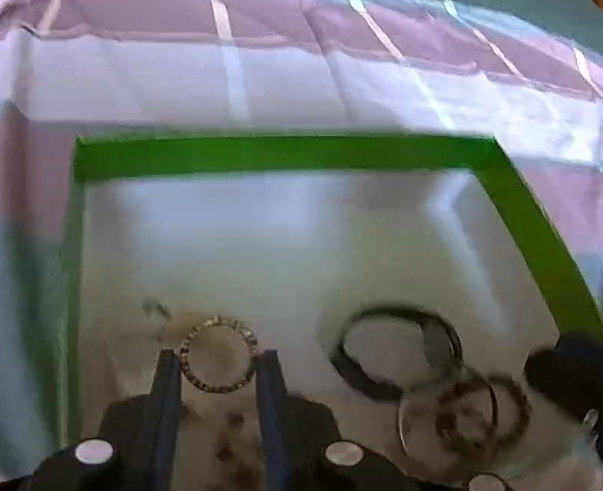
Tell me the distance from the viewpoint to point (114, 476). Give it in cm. 7.1
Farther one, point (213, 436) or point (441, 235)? point (441, 235)
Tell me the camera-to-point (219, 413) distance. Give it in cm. 22.5
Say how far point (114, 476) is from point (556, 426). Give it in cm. 28.7
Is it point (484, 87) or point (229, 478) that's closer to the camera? point (229, 478)
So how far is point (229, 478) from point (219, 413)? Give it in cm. 3.5
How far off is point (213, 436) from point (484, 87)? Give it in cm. 48.4
